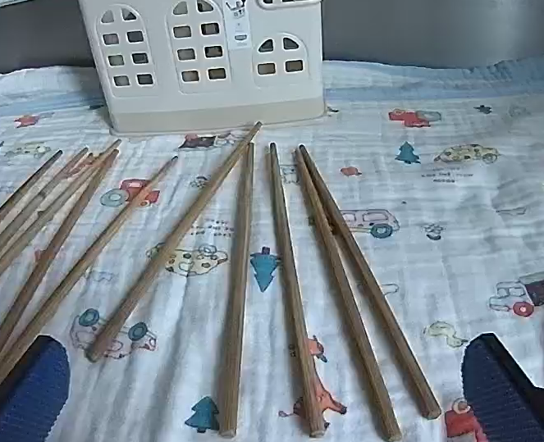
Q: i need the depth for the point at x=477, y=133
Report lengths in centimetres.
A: 38.6 centimetres
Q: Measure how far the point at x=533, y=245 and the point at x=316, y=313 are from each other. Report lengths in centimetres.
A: 14.2 centimetres
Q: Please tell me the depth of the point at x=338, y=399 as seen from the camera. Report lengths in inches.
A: 8.6 inches
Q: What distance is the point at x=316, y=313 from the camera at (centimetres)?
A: 25.9 centimetres
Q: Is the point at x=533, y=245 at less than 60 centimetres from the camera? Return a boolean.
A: true
